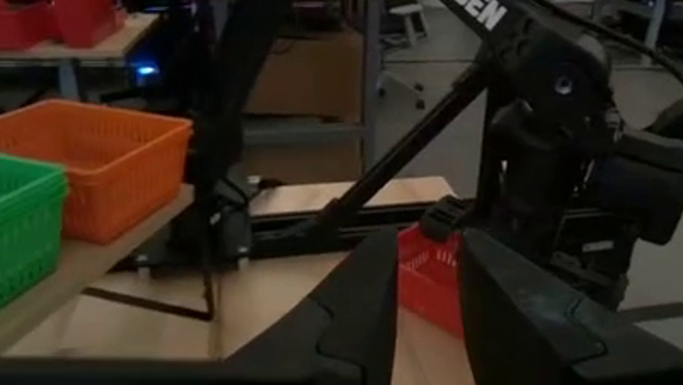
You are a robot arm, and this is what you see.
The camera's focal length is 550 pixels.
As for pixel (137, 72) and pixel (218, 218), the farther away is pixel (137, 72).
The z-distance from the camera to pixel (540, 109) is 39.0 cm.
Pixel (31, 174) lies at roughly 36.9 cm from the camera.
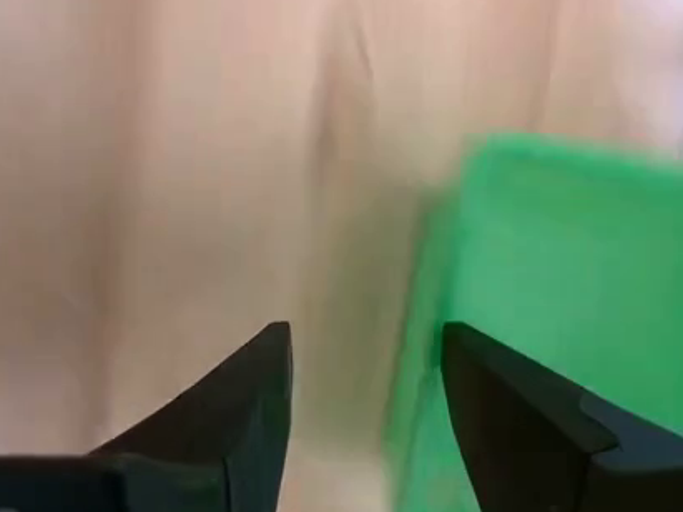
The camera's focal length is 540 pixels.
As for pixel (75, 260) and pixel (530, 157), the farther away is pixel (530, 157).
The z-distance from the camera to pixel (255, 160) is 12.4 cm.
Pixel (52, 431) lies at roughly 10.8 cm from the camera.
